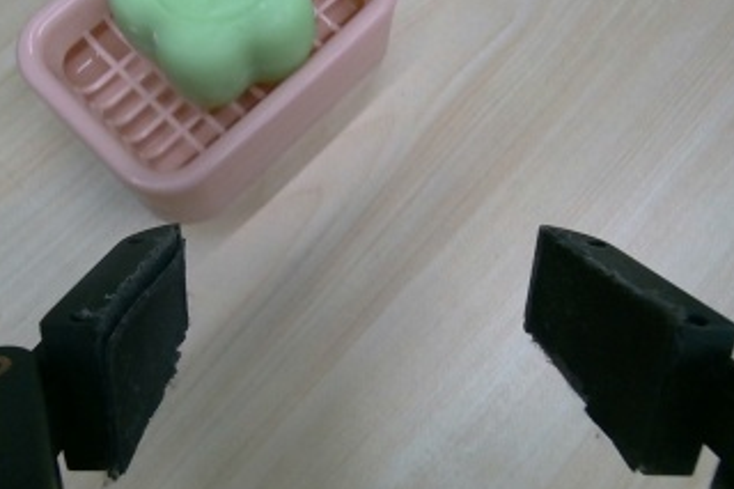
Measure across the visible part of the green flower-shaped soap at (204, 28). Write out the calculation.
True span ≈ 6.1 cm
Endpoints: (120, 28), (315, 28)
Span in the image = 315 − 120 = 195 px
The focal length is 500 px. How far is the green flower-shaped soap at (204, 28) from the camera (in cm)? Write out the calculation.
Depth = focal length × true span ÷ span in the image = 500 × 6.1 ÷ 195 = 15.6 cm
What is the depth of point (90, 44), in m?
0.181
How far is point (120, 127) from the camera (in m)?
0.178
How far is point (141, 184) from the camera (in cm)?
15.7
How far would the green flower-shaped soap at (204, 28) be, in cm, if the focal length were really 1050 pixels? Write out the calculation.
Depth = focal length × true span ÷ span in the image = 1050 × 6.1 ÷ 195 = 32.8 cm
